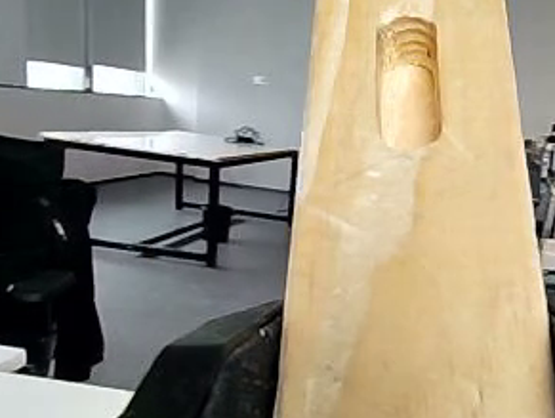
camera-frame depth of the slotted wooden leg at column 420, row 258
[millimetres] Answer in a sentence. Seen from the camera, the slotted wooden leg at column 420, row 258 lies at a depth of 81 mm.
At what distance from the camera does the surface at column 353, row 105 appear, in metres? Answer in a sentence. The surface at column 353, row 105 sits 0.096 m from the camera.
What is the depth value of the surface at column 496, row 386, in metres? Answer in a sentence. The surface at column 496, row 386 appears at a camera distance of 0.070 m.
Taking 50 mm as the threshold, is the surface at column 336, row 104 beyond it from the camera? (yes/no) yes
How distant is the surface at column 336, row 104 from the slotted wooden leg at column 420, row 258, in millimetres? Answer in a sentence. A straight line from the slotted wooden leg at column 420, row 258 to the surface at column 336, row 104 would be 31 mm long.
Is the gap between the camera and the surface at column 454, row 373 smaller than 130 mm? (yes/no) yes
